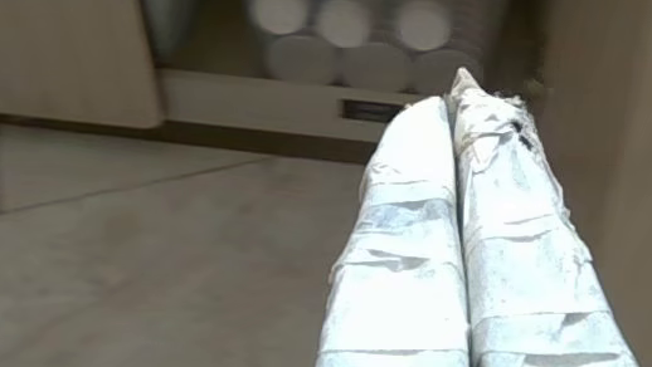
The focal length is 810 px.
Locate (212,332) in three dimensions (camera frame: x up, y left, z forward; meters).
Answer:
(-0.150, 0.113, 0.829)

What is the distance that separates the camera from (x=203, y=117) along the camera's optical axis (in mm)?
941

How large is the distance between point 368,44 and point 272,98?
12.4cm

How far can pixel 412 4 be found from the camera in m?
0.81

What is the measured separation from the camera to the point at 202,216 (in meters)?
0.92

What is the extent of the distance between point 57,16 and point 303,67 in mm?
258

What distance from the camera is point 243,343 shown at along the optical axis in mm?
819

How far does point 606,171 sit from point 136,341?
494 millimetres

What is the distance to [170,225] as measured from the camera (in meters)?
0.91

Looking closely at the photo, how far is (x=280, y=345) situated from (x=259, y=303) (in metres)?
0.05

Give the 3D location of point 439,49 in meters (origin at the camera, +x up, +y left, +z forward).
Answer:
(0.142, -0.122, 0.849)

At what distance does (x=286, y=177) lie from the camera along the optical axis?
3.130 feet

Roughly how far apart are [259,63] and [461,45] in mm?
230

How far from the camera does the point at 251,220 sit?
91.5 centimetres

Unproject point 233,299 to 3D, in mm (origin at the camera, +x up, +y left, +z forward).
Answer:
(-120, 94, 852)

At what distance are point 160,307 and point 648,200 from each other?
1.734 ft

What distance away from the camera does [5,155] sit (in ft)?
3.22

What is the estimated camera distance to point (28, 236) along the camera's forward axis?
0.91 meters
